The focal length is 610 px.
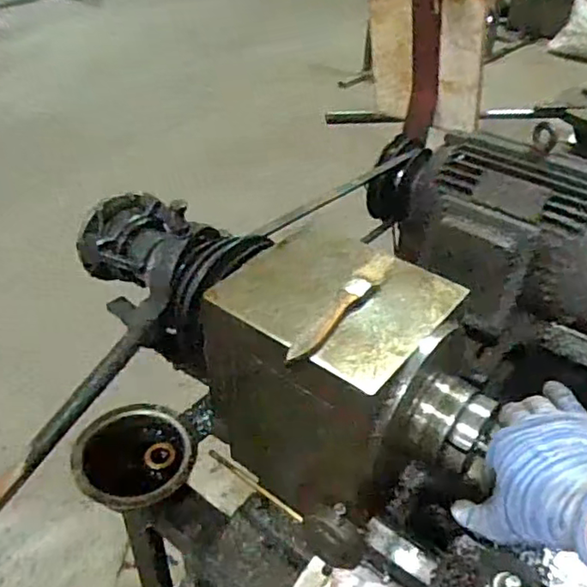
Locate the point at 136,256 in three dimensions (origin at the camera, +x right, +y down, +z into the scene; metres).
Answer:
(-0.174, -0.042, 0.677)

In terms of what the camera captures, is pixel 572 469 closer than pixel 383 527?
Yes

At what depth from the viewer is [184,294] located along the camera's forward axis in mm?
574

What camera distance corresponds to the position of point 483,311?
701 mm

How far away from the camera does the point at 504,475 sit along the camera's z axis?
1.273 feet

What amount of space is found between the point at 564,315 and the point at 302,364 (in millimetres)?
413

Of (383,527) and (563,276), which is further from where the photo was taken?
(563,276)

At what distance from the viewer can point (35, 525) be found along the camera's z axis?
1.41 meters

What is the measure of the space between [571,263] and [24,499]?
1.33 m

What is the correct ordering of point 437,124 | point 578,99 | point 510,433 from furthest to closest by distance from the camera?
point 578,99 > point 437,124 > point 510,433

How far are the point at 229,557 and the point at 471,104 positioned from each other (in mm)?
750

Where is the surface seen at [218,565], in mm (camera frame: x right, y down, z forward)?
(-80, 288, 646)

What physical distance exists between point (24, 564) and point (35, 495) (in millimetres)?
156

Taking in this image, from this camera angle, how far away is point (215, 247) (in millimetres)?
582

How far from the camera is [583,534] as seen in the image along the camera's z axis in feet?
1.09

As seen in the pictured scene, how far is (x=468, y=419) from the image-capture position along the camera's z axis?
47.7 cm

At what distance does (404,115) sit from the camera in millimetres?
1063

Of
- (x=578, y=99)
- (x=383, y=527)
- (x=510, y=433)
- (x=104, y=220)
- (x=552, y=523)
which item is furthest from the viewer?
(x=578, y=99)

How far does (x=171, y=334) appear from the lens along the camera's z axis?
1.991 ft

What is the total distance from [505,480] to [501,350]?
0.40 metres

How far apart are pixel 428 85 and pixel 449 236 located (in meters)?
0.40

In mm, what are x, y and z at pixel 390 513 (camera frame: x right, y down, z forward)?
(89, 203, 560)

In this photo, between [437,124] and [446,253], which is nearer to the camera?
[446,253]
